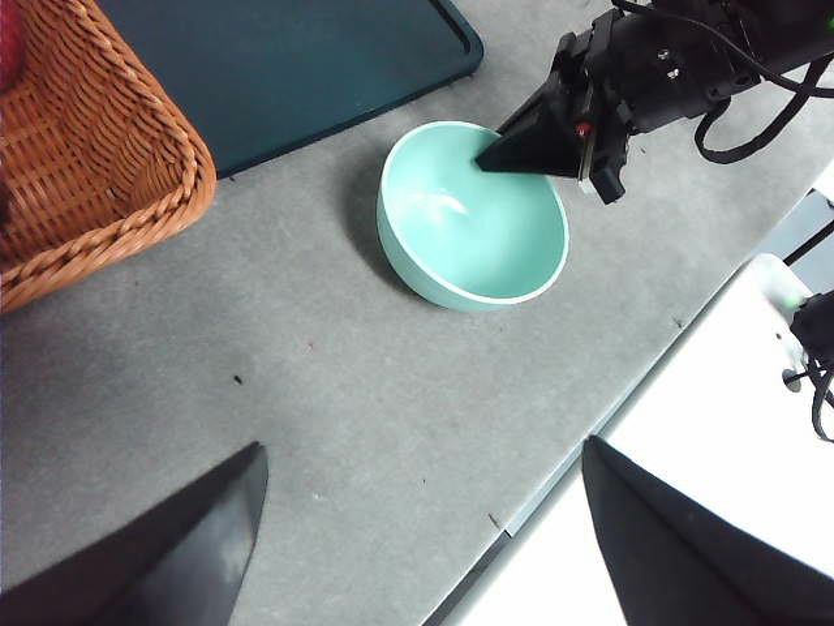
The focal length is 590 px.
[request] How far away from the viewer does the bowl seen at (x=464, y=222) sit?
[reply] 0.401 m
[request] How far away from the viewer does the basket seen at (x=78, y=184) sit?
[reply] 0.304 m
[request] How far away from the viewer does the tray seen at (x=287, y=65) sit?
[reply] 0.394 m
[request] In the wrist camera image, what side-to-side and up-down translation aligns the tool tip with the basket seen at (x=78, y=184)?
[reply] left by 0.179 m and up by 0.027 m
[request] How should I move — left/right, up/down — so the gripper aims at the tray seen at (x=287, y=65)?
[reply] left by 0.093 m and up by 0.087 m
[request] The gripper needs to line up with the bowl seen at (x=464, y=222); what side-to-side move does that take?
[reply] right by 0.025 m
